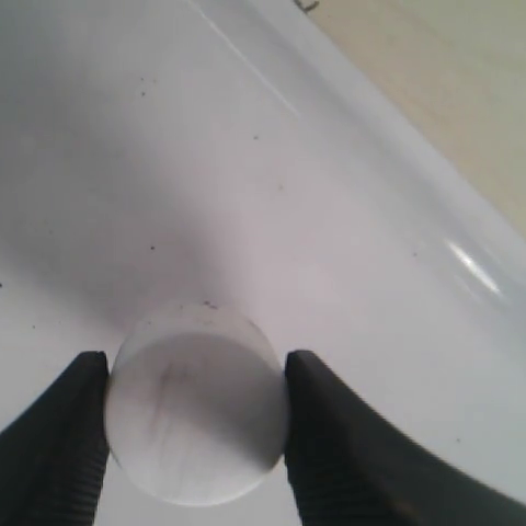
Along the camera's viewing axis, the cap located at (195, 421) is 96 millimetres out.
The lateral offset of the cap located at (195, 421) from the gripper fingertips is 1 millimetre left.
